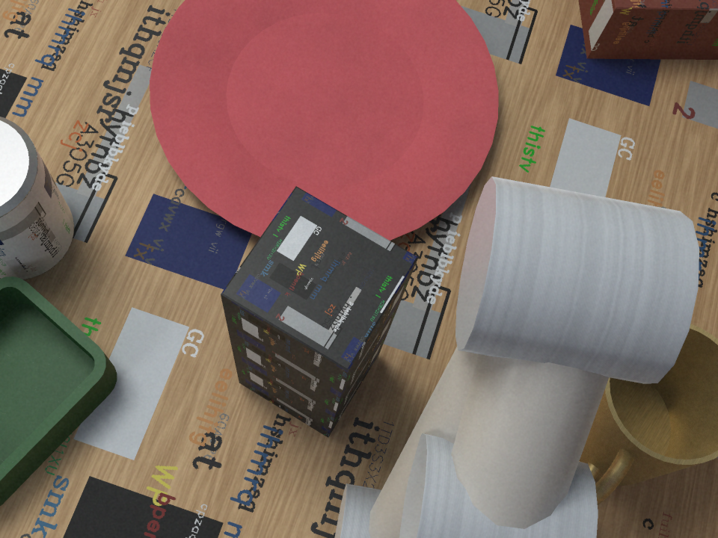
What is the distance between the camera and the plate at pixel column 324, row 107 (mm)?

692

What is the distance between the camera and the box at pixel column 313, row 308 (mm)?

434

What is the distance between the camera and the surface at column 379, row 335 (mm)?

509

